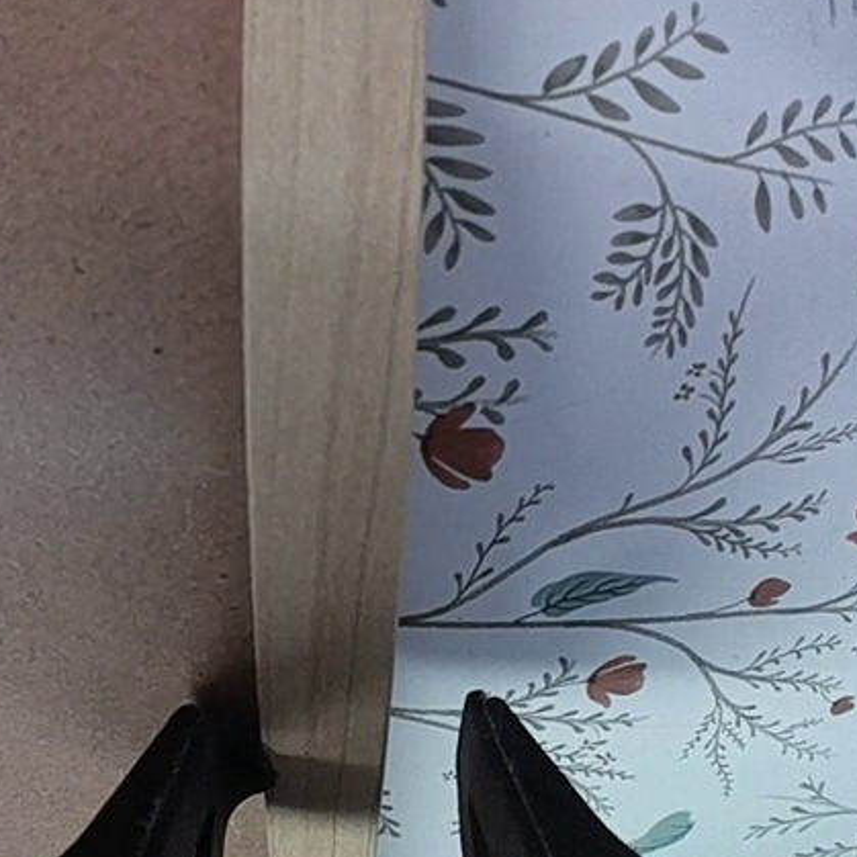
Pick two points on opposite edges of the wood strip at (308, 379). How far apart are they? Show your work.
Actual size ≈ 1.7 cm
Endpoints: (247, 378), (412, 381)
Apparent size = √((412 − 247)² + (381 − 378)²) = 165 px
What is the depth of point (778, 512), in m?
0.099
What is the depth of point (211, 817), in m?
0.088
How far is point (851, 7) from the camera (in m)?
0.075
